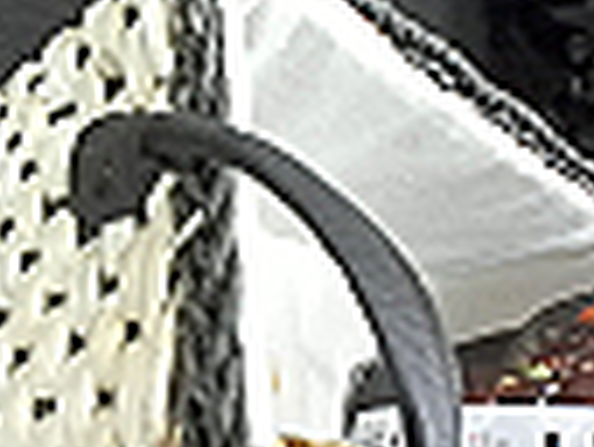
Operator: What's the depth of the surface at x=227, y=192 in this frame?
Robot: Approximately 14.2 centimetres.
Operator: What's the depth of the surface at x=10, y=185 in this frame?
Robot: Approximately 18.6 centimetres.
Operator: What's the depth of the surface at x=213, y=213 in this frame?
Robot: Approximately 14.2 centimetres.
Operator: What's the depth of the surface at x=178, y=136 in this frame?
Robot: Approximately 13.2 centimetres.
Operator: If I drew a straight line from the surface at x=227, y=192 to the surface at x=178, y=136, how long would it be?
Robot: Approximately 1.8 centimetres.
